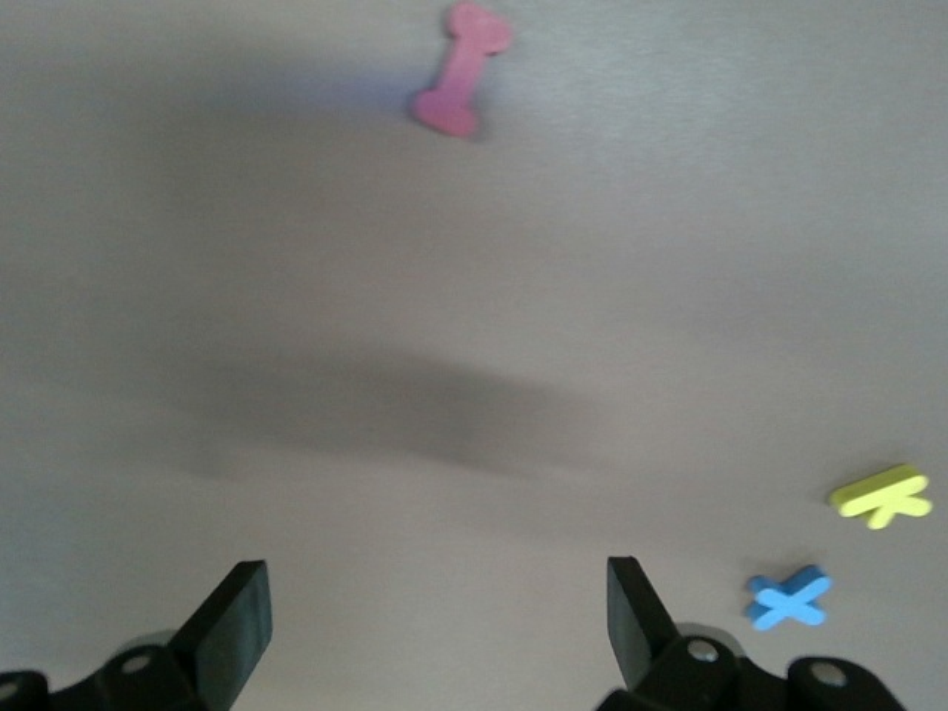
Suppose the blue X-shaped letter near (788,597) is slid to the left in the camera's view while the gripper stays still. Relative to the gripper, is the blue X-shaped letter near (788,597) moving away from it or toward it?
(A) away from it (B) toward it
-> B
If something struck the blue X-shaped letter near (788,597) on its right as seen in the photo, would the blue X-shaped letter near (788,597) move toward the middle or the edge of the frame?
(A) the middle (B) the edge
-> A
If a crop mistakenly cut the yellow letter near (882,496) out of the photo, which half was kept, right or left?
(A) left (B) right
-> A
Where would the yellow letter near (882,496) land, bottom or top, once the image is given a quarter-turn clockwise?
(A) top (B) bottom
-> B
